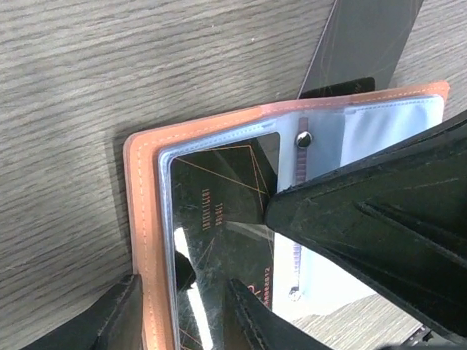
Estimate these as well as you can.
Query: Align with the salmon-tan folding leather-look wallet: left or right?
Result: right
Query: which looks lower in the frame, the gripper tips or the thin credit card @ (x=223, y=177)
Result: the gripper tips
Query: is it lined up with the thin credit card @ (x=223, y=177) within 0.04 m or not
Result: yep
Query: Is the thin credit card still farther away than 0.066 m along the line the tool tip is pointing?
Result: nope
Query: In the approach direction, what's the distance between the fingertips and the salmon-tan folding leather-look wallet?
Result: 0.06 m
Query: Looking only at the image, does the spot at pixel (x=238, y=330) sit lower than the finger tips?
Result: yep
